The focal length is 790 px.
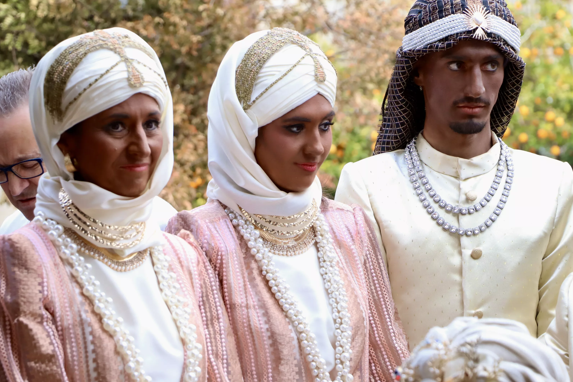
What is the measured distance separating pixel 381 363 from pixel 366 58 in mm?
3830

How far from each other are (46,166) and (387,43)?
14.4 ft

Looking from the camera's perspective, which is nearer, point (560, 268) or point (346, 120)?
point (560, 268)

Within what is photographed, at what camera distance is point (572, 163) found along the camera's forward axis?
7835 mm

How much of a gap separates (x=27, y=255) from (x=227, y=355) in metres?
0.72

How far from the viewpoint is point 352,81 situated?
6398 millimetres

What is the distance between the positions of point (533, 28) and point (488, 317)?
6238 mm

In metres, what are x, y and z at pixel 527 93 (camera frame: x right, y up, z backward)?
(2.48, 1.00, -8.11)

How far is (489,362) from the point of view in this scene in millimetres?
1659

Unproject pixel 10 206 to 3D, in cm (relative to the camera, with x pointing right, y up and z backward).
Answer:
(-250, -14, -720)

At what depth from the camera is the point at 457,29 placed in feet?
9.95

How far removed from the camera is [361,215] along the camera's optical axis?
119 inches

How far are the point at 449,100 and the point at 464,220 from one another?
48 cm

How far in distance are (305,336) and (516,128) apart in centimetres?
585

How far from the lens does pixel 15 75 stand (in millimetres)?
3154

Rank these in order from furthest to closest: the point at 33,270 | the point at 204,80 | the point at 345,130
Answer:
the point at 345,130
the point at 204,80
the point at 33,270

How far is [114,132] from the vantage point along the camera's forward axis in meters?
2.26

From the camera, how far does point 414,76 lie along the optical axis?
3326 millimetres

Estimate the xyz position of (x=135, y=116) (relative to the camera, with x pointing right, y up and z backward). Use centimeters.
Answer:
(-43, 21, -226)

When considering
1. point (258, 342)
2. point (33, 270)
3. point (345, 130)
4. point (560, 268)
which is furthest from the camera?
point (345, 130)

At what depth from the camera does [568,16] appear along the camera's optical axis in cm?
858

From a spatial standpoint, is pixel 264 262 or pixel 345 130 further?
pixel 345 130

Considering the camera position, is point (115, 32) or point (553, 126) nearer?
point (115, 32)
